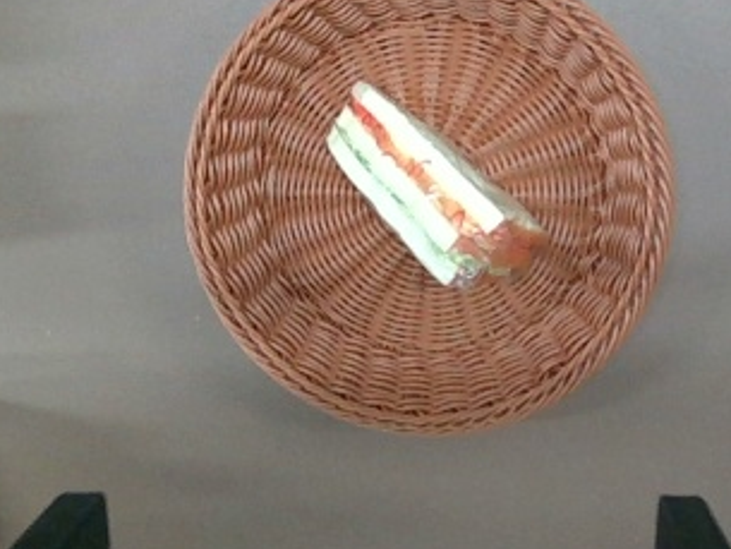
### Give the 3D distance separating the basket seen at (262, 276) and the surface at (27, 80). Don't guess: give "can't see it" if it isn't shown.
20.4 cm

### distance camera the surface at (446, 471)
64.7 cm

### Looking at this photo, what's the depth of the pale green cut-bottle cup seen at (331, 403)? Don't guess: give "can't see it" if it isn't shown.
can't see it

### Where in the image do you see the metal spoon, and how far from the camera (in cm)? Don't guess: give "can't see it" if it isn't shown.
can't see it

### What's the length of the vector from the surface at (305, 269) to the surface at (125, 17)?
20.0 cm

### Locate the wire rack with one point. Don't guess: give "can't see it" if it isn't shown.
can't see it

